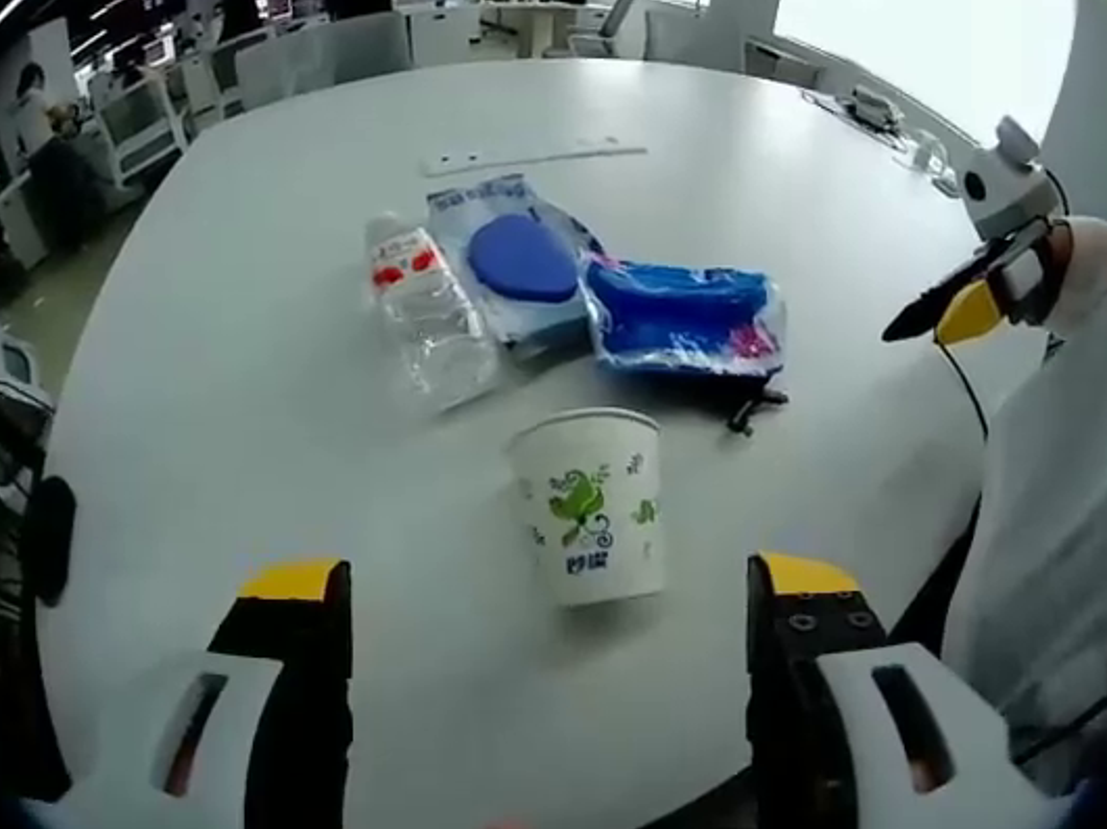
Would a depth camera at this viewpoint give the blue tissue pack seen at <665, 320> a greater depth reading than the paper cup seen at <585, 466>? -> yes
If the photo were flipped upside down, which of the blue tissue pack seen at <665, 320> or the paper cup seen at <585, 466> would end up nearer the bottom edge? -> the blue tissue pack
